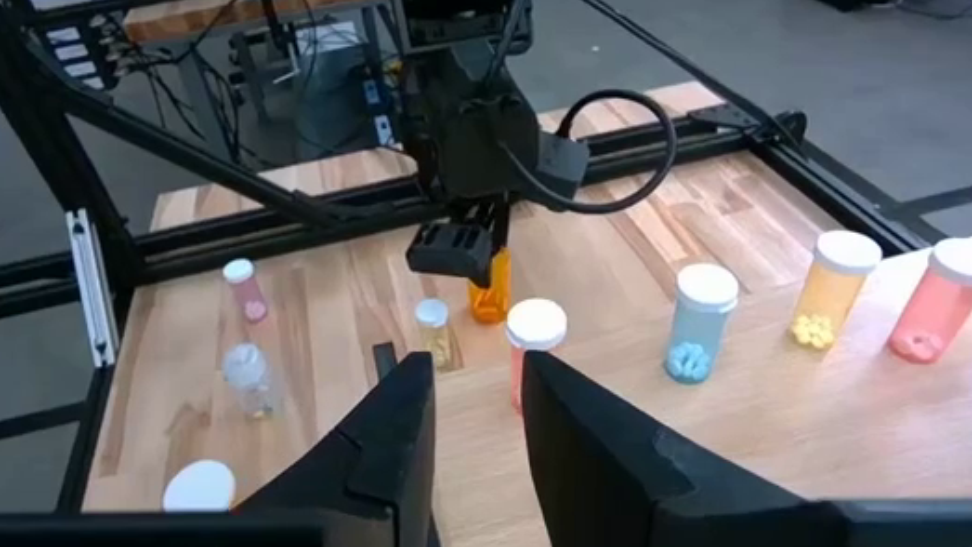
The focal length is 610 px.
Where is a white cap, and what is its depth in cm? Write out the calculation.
Location: (538, 320)
Edge pixels: (506, 323), (565, 323)
Size in pixels = 565 − 506 = 59 px
Physical size ≈ 2.6 cm
Depth = focal length × physical size ÷ size in pixels = 610 × 2.6 ÷ 59 = 26.9 cm
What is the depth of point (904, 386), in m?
0.293
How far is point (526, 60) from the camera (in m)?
2.997
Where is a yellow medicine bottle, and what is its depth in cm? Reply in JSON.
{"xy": [848, 255], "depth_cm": 28.0}
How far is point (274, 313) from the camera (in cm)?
60.4
